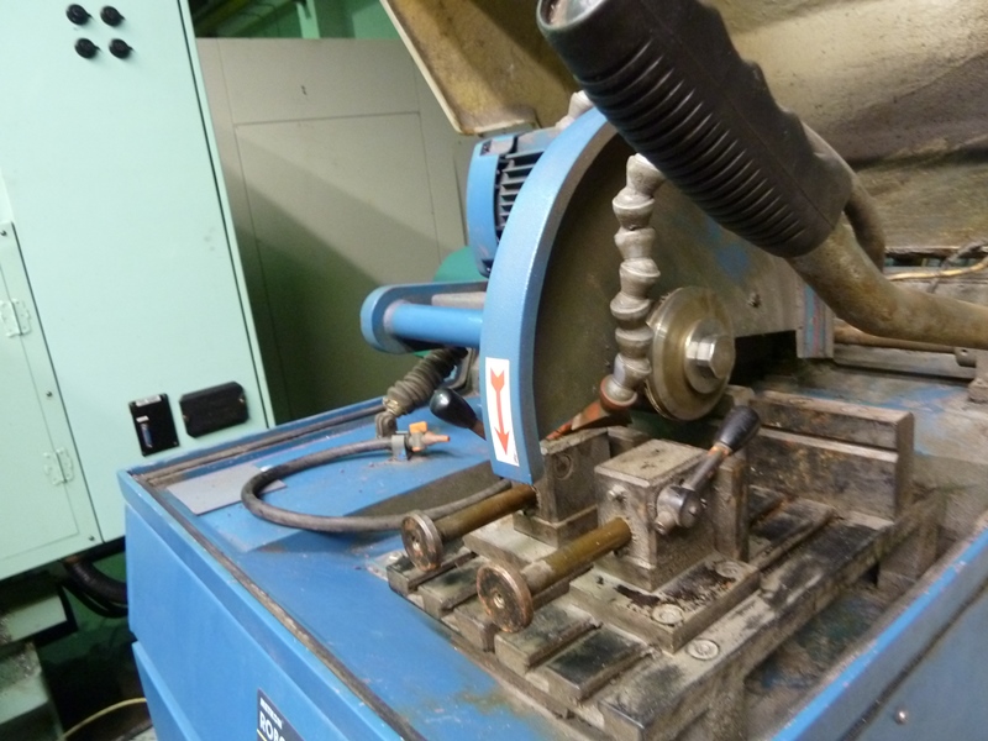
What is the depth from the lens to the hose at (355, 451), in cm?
74.6
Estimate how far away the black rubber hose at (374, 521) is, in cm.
74.6
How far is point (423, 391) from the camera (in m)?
0.864
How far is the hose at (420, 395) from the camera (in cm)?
88.4
